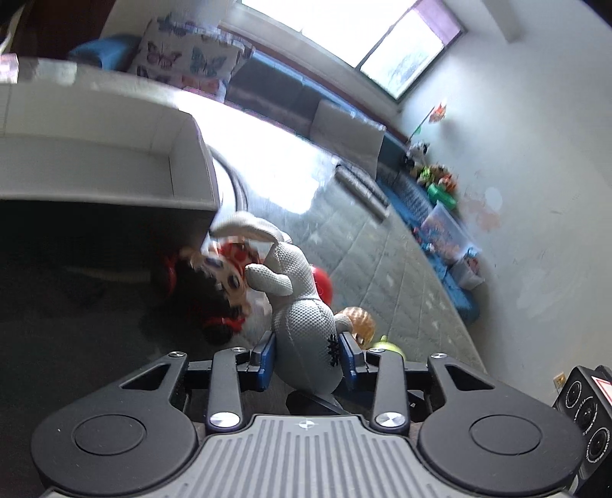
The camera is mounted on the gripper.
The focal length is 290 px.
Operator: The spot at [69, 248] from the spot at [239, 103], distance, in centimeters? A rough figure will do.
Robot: 175 centimeters
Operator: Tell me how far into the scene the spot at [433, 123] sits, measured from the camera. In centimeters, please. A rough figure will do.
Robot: 217 centimeters
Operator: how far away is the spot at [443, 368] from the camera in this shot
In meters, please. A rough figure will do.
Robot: 0.08 meters
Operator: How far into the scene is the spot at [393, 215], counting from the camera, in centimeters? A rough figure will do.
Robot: 65 centimeters
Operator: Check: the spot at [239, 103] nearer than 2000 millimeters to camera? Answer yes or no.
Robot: yes
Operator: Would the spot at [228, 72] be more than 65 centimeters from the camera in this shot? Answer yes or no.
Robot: yes
